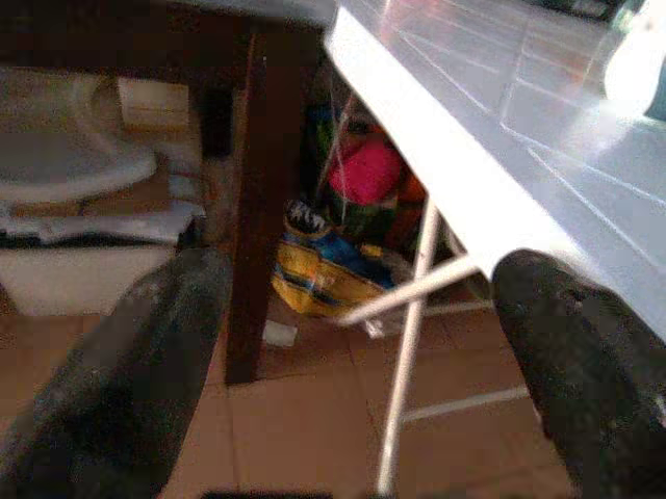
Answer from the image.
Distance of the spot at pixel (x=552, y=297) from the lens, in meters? 0.078 meters
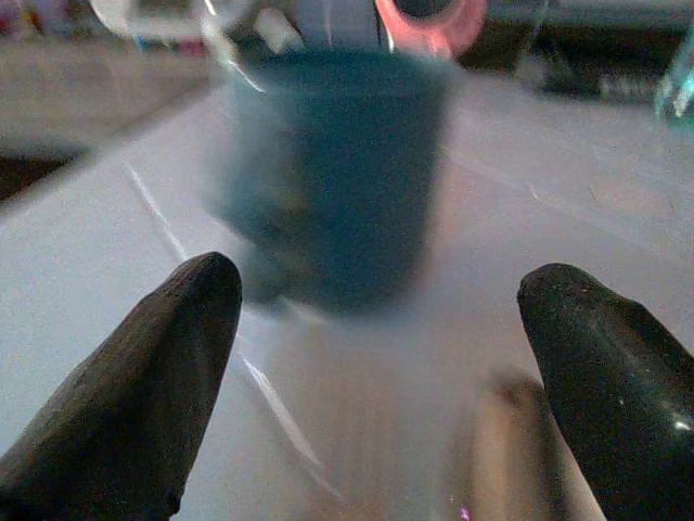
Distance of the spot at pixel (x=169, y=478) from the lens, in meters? 0.068 meters
